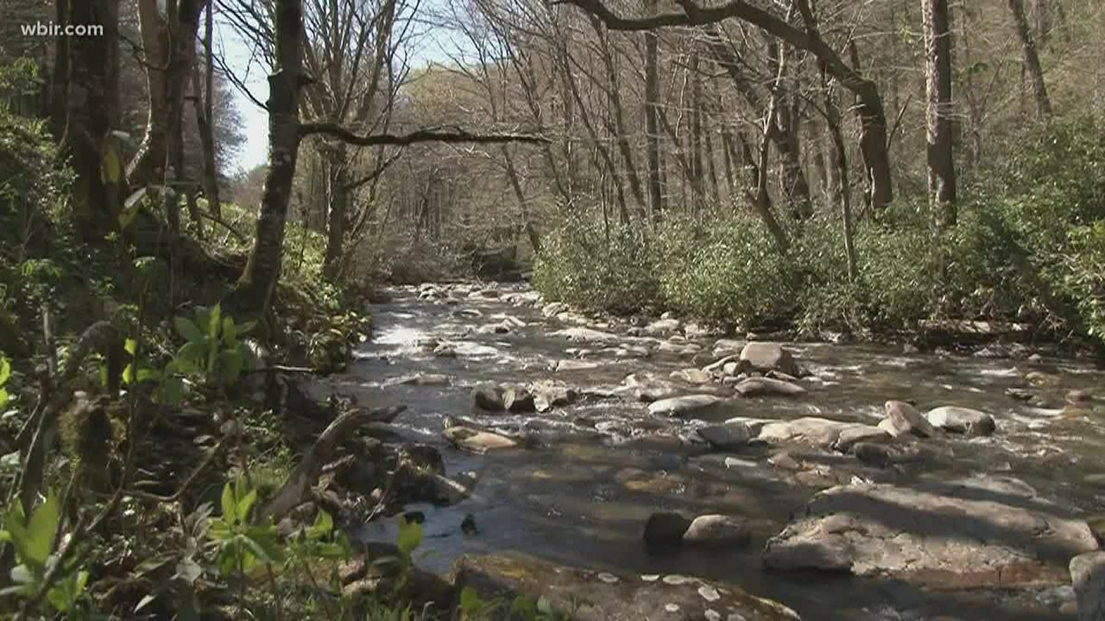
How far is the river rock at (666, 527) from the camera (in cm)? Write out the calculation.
Edge pixels: (643, 526), (689, 526)
True size ≈ 28.8 cm
Size in pixels = 689 - 643 = 46 px
Focal length ≈ 800 px
Depth = focal length · true size / size in pixels = 800 · 28.8 / 46 = 500.9 cm
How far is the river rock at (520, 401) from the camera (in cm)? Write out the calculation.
Edge pixels: (502, 400), (534, 400)
True size ≈ 35.1 cm
Size in pixels = 534 - 502 = 32 px
Depth = focal length · true size / size in pixels = 800 · 35.1 / 32 = 877.5 cm
